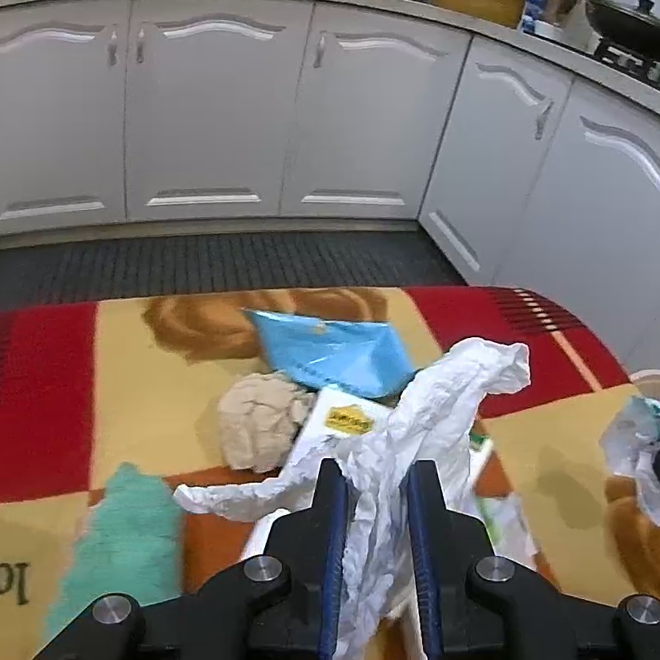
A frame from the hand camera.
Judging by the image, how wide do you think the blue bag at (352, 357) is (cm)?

My estimate is 3.8 centimetres.

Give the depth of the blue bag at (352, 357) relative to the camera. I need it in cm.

I'd estimate 29.2 centimetres.

